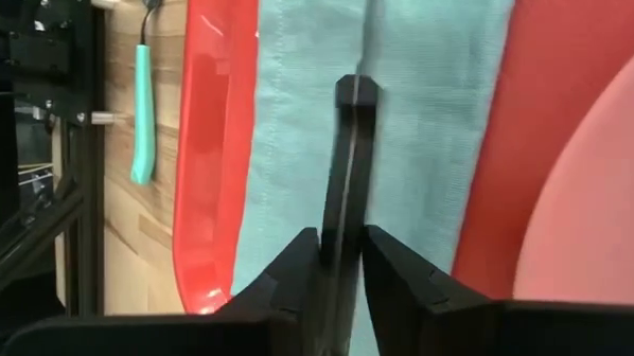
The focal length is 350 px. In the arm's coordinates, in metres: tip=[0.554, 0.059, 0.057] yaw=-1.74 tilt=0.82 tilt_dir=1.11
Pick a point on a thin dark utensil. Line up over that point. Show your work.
Thin dark utensil: at (351, 170)
Where the gripper would land: (405, 217)
Error right in the picture ≈ 0.009 m (as if seen from straight overhead; perspective puts the point's pixel left of the landing spot)
Error up in the picture ≈ 0.024 m
Picture right, in the arm's axes = (cos(yaw), sin(yaw)) = (cos(-1.74), sin(-1.74)) = (-0.168, -0.986)
Picture up, in the arm's axes = (-sin(yaw), cos(yaw)) = (0.986, -0.168)
Move = error right * picture right + error up * picture up = 0.009 * (-0.168, -0.986) + 0.024 * (0.986, -0.168) = (0.022, -0.013) m
Target = tip + move = (0.554, 0.059) + (0.022, -0.013) = (0.576, 0.046) m
Length of the move = sqrt(0.022^2 + (-0.013)^2) = 0.026 m
Lined up to begin with (within 0.02 m)? 0.026 >= 0.02, so no
